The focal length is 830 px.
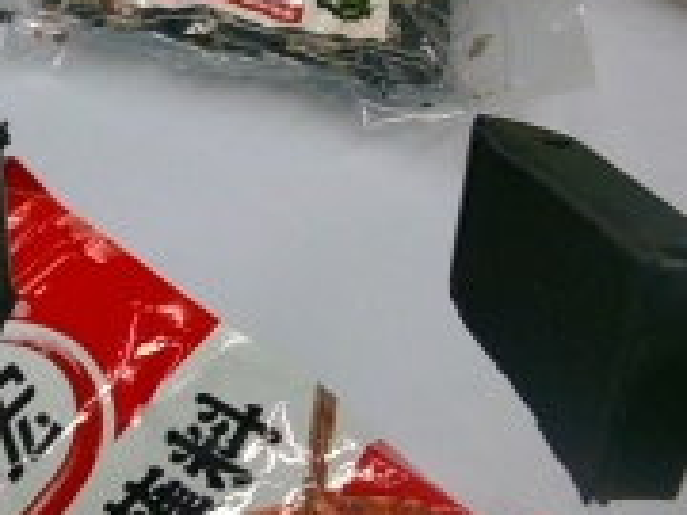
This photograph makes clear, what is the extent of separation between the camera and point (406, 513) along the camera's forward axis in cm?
21.2

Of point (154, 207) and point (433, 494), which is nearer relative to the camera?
point (433, 494)

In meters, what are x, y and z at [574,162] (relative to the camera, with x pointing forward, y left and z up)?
(0.100, -0.025, 0.011)

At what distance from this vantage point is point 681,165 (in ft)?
1.14

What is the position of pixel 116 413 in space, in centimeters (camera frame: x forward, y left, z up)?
(22.7, 6.4, -4.4)

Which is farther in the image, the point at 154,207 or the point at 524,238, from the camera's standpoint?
the point at 154,207

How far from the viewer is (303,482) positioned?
0.718ft

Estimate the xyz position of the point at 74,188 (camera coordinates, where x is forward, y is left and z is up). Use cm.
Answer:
(27.8, 9.4, 2.4)

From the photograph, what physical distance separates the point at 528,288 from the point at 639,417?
0.060 feet

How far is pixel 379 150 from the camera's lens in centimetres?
32.1

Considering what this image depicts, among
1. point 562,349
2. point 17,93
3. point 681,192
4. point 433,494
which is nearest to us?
point 562,349

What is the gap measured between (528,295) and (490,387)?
0.552 ft

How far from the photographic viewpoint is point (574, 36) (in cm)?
35.3

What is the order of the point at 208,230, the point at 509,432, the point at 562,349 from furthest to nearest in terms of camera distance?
the point at 208,230
the point at 509,432
the point at 562,349

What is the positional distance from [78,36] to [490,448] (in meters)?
0.21

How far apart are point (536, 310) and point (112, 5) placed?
0.901 feet

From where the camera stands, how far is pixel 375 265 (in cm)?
28.4

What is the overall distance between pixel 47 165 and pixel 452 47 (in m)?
0.17

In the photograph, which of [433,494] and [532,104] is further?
[532,104]

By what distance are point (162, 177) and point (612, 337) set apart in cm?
22.5

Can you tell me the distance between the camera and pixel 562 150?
103 millimetres

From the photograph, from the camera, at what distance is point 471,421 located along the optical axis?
0.25 meters

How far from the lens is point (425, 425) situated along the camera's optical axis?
24.9 centimetres
